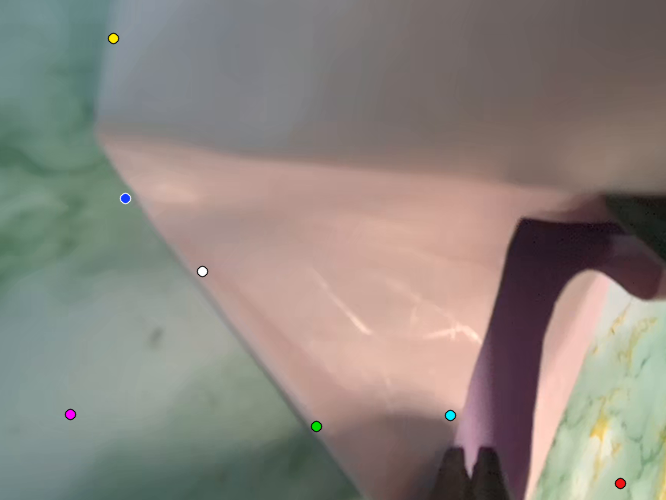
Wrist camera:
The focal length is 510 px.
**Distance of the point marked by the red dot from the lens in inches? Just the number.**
5.4

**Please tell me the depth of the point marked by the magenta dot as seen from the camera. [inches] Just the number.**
2.8

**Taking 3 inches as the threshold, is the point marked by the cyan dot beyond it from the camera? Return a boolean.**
True

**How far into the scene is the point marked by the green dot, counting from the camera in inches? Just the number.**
3.4

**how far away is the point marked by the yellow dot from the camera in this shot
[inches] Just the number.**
2.8

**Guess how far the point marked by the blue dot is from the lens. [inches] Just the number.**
2.9

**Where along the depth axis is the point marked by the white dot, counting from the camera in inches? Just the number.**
3.1

